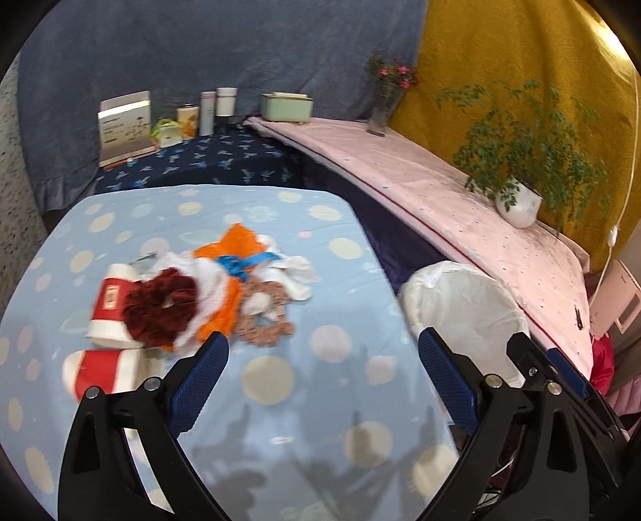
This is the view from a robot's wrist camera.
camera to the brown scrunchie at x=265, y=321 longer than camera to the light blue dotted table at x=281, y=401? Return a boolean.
True

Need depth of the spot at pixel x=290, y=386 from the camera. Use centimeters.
21.8 centimeters.

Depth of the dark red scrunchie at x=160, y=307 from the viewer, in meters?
0.192 meters.

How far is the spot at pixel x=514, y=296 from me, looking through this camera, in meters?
0.346 meters.

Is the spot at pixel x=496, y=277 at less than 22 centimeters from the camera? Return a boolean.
False

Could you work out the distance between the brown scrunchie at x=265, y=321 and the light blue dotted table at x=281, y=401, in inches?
3.5 inches.

